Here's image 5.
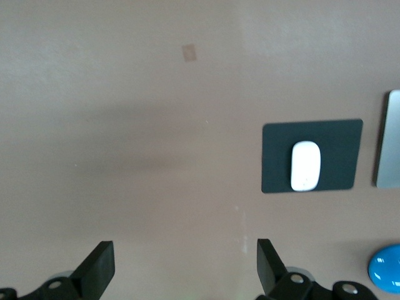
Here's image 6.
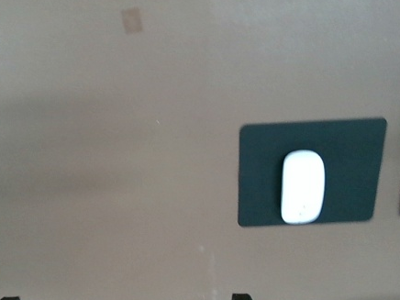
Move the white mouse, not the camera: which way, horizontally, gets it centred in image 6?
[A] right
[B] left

B

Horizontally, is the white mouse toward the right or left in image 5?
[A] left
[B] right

B

